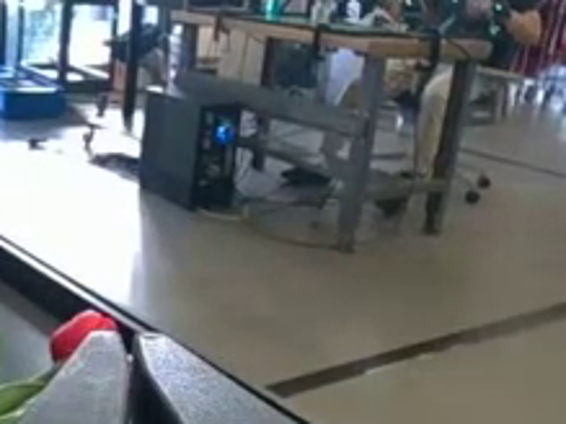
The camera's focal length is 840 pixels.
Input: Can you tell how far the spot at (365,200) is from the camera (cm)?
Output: 372.5
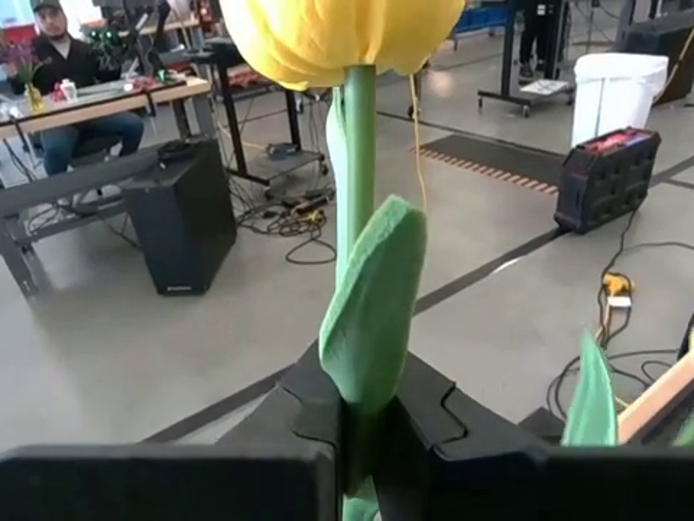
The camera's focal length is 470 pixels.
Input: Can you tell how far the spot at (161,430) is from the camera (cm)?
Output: 149.6
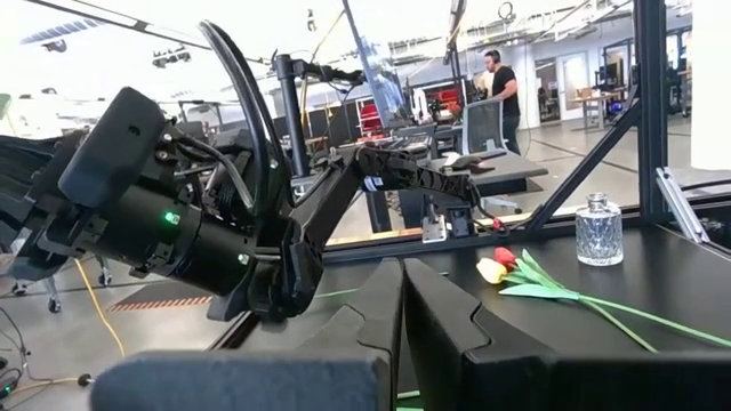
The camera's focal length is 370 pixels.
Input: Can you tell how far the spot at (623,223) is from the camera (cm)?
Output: 70.1
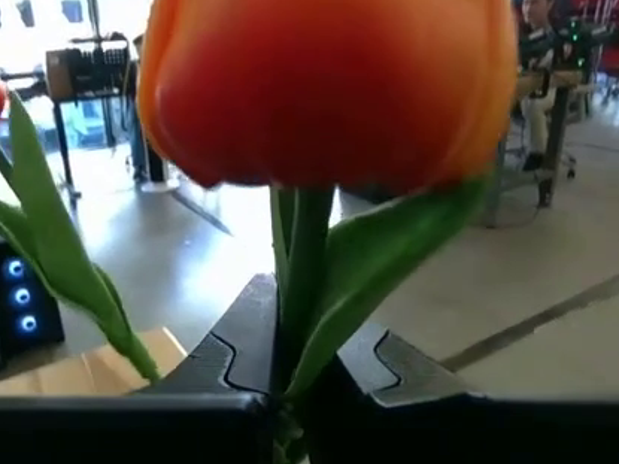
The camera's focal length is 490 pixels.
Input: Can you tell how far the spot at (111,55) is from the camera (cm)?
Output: 334.6
